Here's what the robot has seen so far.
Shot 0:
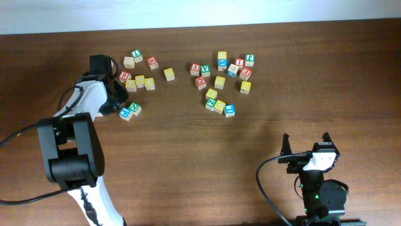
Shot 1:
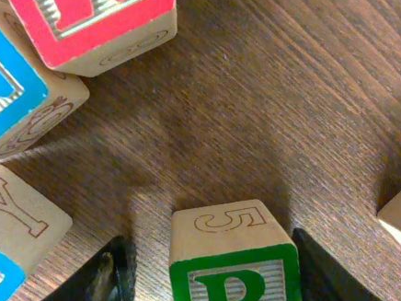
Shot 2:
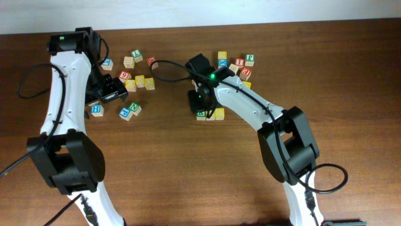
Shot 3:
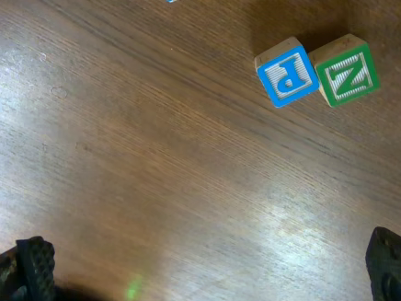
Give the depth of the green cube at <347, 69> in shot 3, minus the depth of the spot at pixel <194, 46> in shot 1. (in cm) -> 8.3 centimetres.
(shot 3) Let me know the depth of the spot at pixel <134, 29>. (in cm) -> 20.7 centimetres.
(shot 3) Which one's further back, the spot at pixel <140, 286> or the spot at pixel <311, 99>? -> The spot at pixel <140, 286>.
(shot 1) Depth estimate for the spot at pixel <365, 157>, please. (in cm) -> 10.0 centimetres.
